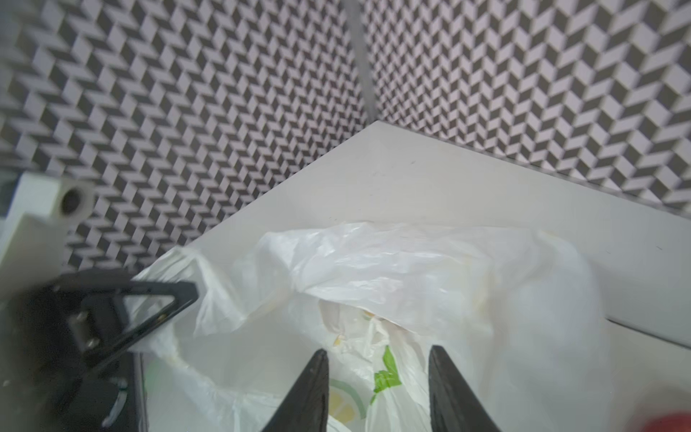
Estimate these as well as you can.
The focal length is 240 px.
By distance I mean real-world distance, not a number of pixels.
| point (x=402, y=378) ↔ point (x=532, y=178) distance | 40.5cm |
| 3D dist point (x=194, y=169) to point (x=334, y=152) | 33.0cm |
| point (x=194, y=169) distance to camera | 53.8cm |
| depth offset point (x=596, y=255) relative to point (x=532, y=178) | -11.7cm |
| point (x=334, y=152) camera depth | 65.6cm |
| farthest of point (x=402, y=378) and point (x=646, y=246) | point (x=646, y=246) |
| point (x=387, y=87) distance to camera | 61.3cm |
